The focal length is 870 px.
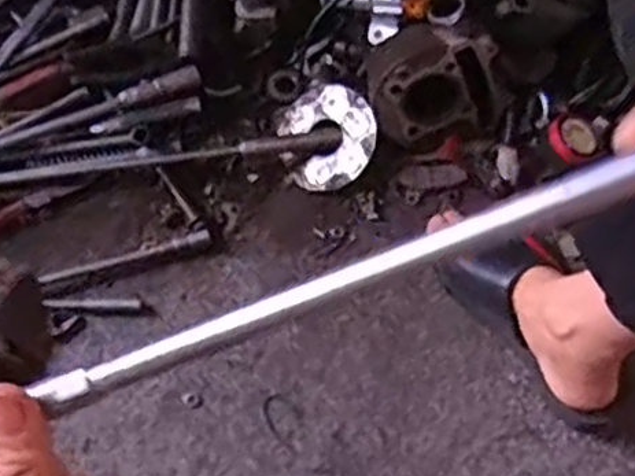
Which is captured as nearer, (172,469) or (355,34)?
(172,469)

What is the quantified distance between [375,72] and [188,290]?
27.5 centimetres

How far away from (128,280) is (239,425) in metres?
0.182

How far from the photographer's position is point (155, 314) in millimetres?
825

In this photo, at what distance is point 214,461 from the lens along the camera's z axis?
773mm

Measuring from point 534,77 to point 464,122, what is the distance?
85mm

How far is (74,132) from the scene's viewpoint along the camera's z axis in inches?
34.74

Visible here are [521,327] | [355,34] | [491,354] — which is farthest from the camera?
[355,34]

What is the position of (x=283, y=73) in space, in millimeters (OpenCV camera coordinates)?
(-36, -172, 905)

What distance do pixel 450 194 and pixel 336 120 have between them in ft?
0.443

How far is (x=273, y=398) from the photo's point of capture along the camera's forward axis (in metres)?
0.789

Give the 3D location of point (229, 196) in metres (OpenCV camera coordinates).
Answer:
(-0.087, -0.041, 0.871)

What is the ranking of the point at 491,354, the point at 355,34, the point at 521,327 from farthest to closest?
1. the point at 355,34
2. the point at 491,354
3. the point at 521,327

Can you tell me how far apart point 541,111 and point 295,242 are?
0.887 ft

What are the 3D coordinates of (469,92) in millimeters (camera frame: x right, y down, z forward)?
(144, -137, 817)

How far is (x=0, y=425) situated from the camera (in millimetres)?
277

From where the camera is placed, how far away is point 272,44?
92.8cm

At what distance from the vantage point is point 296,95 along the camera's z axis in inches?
34.89

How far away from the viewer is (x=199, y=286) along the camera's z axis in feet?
2.764

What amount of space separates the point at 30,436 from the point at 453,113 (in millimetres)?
618

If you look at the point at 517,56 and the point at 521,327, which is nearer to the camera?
the point at 521,327

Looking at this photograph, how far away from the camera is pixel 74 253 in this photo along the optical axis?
2.791ft
